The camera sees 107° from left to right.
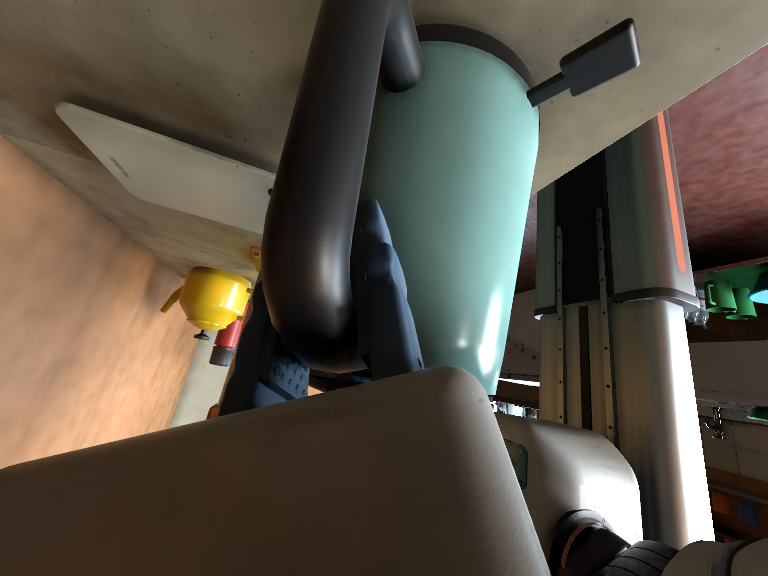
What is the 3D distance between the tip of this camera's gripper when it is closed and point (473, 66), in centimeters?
10.6

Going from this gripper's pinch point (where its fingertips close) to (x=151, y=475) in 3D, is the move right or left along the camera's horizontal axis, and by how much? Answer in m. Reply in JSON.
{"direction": "left", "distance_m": 0.035}

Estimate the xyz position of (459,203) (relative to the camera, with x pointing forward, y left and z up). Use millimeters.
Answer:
(139, -37, 41)

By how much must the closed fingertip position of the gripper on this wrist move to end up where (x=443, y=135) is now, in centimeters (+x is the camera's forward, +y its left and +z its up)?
(1.0, -4.1, 4.6)

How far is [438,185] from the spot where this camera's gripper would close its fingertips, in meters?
0.04

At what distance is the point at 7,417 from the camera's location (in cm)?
45.3

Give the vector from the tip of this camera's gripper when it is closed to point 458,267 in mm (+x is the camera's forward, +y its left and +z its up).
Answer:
(1, -47, -20)

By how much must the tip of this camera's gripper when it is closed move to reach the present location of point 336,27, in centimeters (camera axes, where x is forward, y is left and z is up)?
(-5.1, 0.2, 4.5)

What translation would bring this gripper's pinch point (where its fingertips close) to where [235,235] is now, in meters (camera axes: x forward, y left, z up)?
(0.387, 0.258, 0.066)

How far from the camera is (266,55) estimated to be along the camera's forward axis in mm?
196

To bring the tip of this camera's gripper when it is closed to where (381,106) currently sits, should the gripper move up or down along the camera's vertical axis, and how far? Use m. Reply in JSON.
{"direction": "up", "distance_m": 0.067}

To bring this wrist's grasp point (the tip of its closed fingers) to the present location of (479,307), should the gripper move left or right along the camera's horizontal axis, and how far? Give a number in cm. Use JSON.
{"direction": "right", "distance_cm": 5.7}

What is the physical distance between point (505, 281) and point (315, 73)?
4.85 inches

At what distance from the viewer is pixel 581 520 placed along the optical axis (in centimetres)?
32.4

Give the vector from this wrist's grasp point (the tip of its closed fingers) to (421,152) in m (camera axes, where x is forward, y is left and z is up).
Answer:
(0.009, -0.030, 0.037)

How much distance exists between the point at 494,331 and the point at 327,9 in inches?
5.52

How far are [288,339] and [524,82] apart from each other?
0.636 ft

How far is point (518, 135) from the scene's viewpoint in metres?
0.16

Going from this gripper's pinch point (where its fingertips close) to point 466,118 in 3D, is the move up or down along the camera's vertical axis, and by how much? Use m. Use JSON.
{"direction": "up", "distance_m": 0.056}

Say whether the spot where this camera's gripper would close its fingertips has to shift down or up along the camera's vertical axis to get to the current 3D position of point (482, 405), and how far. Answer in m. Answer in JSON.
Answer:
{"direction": "down", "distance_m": 0.050}
